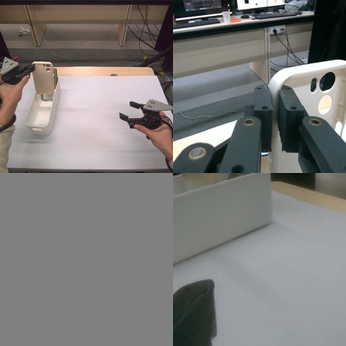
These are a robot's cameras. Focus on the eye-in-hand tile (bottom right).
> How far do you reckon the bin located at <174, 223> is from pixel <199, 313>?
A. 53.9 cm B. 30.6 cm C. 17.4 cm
B
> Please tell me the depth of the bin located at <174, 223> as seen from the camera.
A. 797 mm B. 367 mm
B
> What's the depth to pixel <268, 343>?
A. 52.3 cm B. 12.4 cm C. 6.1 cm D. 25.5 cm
D
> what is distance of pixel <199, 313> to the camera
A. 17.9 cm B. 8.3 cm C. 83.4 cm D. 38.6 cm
B
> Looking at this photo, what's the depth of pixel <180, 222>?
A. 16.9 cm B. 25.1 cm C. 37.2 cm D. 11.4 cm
C
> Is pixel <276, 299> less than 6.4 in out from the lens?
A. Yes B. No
B
